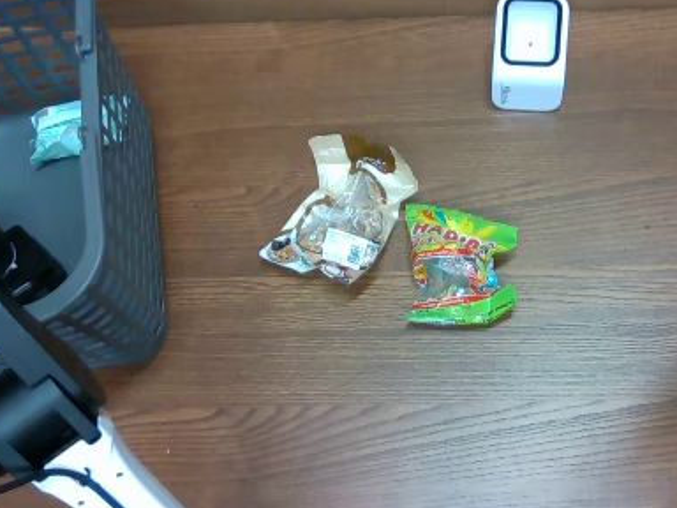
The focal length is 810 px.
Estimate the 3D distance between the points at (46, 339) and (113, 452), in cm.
10.0
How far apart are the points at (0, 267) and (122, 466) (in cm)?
30.7
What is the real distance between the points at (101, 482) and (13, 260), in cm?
32.3
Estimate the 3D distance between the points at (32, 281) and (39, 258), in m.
0.025
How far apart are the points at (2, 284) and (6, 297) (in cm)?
29.2
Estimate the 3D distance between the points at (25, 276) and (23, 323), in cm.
31.6
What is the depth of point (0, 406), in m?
0.565
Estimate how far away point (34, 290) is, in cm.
84.3
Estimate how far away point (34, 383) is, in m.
0.563
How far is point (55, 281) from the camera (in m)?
0.860
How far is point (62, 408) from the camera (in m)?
0.576
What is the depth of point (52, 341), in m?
0.585
